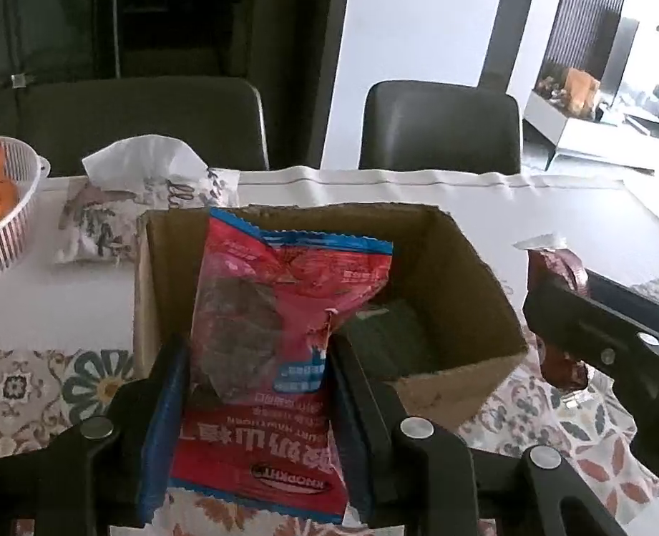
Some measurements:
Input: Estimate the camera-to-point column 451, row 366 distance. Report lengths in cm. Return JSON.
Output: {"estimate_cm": 34.3}
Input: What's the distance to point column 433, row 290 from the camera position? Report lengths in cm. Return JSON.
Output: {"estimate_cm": 36.6}
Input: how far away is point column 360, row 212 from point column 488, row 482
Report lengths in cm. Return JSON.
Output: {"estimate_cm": 27.0}
